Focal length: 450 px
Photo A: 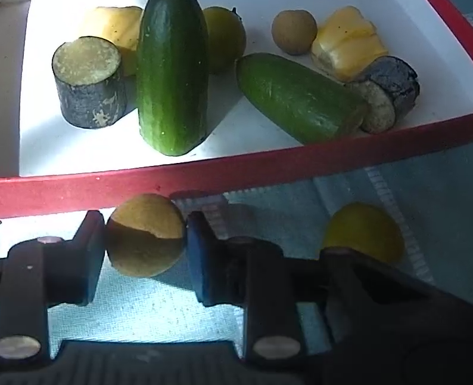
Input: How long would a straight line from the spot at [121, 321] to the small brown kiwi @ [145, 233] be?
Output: around 49 mm
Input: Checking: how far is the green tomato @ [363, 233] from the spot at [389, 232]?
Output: around 12 mm
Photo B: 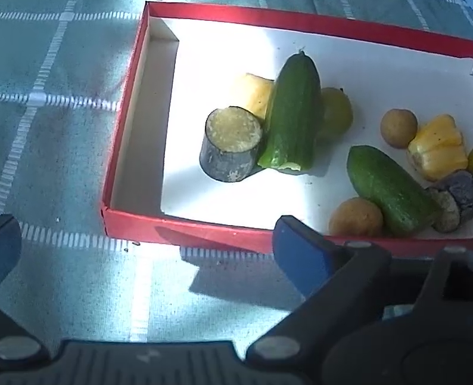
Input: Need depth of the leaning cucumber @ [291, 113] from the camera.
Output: around 260 mm
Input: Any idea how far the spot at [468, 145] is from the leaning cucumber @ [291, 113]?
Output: around 173 mm
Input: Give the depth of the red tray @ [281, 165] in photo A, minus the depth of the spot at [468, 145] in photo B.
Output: -133 mm
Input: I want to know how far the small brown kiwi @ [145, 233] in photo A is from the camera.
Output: around 140 mm
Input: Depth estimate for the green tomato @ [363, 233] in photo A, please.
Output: around 172 mm
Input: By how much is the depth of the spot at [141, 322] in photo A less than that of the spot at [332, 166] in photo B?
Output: 126 mm
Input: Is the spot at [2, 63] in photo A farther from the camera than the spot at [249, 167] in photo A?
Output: yep
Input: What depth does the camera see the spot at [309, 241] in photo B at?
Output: around 118 mm
